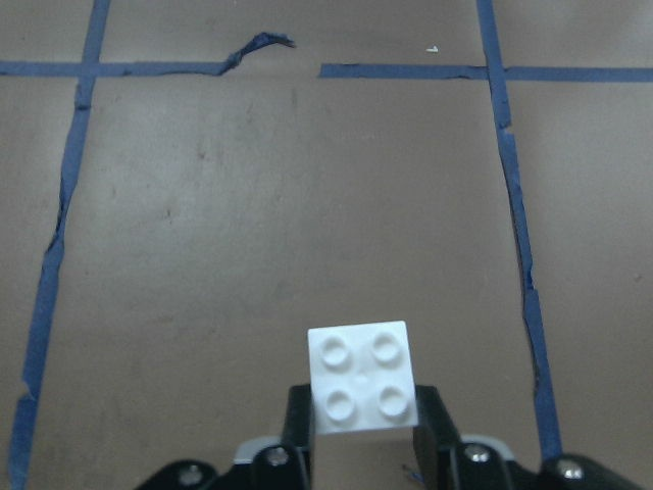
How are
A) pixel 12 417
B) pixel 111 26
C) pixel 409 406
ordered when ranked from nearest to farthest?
pixel 409 406 → pixel 12 417 → pixel 111 26

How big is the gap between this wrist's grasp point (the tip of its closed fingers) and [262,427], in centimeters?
7.3

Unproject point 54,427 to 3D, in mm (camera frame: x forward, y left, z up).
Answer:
(211, 125, -84)

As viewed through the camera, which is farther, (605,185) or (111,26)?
(111,26)

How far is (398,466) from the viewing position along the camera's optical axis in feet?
0.688

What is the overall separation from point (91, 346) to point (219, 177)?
10.5cm

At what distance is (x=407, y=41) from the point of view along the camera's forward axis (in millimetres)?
288

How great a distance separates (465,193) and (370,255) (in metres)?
0.063

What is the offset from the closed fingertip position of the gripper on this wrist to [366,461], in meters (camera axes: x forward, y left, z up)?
(0.050, -0.004, -0.038)

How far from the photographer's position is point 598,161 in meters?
0.263

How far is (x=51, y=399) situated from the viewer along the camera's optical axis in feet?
0.707

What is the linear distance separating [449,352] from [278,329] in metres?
0.083

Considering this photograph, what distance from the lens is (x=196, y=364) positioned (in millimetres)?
222

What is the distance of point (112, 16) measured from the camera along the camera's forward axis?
0.950ft

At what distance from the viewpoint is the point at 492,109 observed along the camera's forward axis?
10.74 inches

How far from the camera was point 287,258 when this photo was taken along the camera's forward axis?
0.240 meters

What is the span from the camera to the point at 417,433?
0.129 meters

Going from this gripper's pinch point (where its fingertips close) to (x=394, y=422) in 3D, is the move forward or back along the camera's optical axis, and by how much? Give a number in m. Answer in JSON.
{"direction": "back", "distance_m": 0.021}

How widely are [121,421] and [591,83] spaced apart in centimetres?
31.3

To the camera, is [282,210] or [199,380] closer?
[199,380]

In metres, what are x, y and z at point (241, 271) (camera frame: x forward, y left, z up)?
(0.238, 0.046, -0.015)

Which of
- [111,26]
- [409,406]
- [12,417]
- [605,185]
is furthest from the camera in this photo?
[111,26]

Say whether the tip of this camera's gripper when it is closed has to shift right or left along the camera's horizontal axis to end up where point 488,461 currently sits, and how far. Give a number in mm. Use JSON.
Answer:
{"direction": "right", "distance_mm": 25}

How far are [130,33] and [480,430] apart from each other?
0.294m

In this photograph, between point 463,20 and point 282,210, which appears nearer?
point 282,210

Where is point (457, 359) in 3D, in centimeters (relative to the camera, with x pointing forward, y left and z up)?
(22.6, -6.0, -5.6)

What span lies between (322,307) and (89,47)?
211 millimetres
